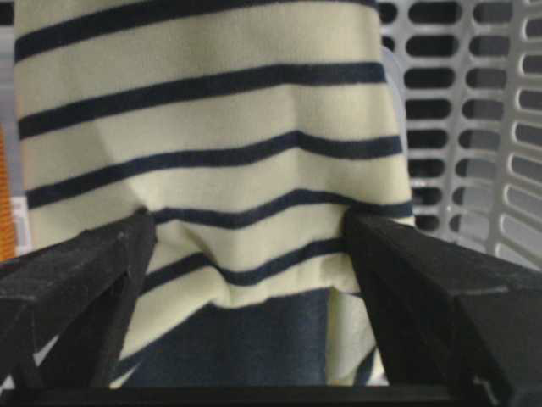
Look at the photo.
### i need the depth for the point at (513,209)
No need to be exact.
27 centimetres

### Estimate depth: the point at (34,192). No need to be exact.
16 centimetres

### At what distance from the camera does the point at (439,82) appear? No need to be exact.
29 centimetres

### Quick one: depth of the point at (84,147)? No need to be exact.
15 centimetres

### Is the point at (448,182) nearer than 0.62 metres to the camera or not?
Yes

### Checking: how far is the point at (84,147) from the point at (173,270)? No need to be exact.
4 centimetres

